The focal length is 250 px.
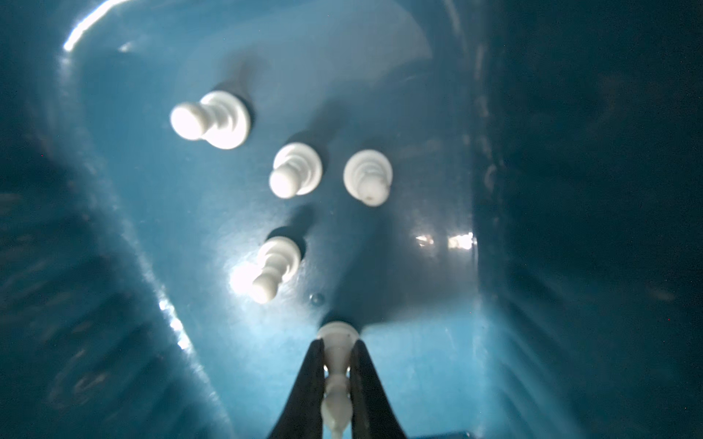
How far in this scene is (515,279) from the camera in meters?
0.084

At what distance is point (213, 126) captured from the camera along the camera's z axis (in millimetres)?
67

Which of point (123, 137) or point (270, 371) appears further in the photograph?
point (270, 371)

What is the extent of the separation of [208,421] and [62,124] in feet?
0.437

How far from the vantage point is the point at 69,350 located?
0.258ft

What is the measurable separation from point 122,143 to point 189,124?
0.142ft

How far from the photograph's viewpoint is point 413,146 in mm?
80

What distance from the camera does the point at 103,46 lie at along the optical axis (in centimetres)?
7.4

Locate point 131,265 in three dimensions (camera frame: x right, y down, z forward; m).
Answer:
(-0.081, 0.019, 0.096)

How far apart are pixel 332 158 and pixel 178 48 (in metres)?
0.055

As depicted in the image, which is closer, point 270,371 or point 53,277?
point 53,277

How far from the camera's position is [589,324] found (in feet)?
0.199

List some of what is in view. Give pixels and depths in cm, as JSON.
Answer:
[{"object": "teal tray", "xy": [125, 212], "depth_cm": 9.2}]

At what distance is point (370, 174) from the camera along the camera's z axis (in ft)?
0.215

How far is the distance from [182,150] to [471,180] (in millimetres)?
98

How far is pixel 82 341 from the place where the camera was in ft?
0.270

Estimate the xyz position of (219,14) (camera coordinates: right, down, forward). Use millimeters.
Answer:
(-34, -54, 71)

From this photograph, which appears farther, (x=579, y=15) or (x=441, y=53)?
(x=441, y=53)
